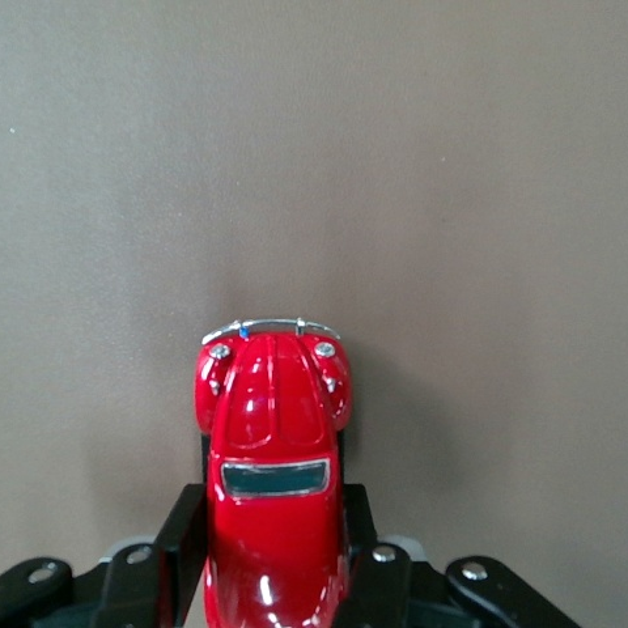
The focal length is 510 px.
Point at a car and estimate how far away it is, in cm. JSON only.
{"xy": [272, 376], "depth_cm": 13.1}
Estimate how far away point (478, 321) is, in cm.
16.8
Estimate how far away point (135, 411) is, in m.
0.160
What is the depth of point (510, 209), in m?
0.165
